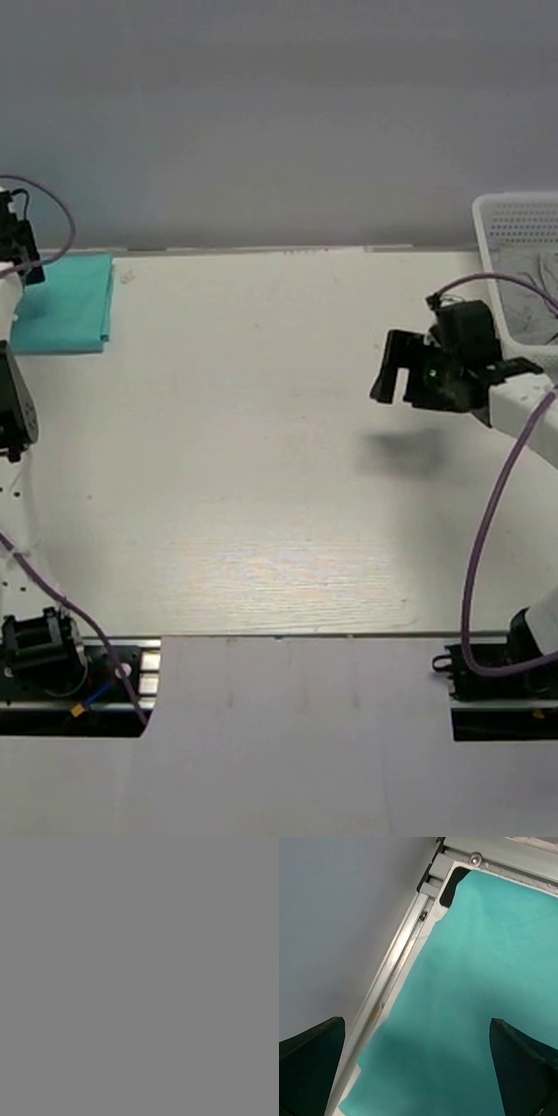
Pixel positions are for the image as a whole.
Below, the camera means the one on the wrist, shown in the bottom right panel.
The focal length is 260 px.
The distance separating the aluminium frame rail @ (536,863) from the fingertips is 15 cm.
